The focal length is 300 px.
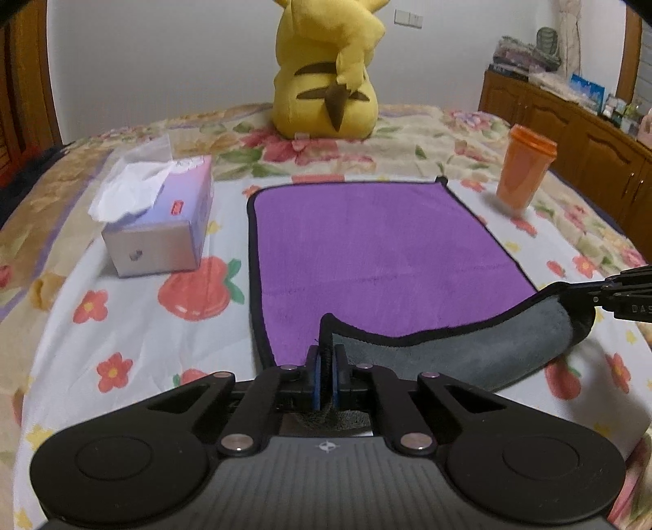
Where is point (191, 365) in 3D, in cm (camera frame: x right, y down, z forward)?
(-9.8, 5.9, 19.5)

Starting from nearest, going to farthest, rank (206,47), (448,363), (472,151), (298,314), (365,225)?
(448,363), (298,314), (365,225), (472,151), (206,47)

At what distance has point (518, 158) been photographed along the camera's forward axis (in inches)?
13.84

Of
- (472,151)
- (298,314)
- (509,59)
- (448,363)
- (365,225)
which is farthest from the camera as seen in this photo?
(509,59)

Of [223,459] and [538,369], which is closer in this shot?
[223,459]

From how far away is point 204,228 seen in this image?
300 mm

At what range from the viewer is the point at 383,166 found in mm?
523

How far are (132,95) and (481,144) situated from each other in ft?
5.286

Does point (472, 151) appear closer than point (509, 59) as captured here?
Yes

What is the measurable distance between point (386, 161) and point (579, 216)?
18.64 inches

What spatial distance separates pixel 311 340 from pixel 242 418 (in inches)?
5.94

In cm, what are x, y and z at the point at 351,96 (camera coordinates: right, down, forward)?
(4.5, -37.4, 52.9)

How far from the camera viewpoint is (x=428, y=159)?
568 mm

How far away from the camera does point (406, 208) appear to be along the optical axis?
37.0cm

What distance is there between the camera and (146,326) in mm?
214

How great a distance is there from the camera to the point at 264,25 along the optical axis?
1052 mm

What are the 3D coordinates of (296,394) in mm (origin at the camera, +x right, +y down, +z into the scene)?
(-10, 36, 93)

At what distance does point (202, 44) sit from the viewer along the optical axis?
103.8 cm

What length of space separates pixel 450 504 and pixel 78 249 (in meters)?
0.434

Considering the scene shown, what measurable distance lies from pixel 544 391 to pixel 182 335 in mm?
300

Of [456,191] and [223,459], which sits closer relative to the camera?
[223,459]

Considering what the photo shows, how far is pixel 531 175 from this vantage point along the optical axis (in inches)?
13.81

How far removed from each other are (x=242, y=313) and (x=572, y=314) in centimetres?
29.6
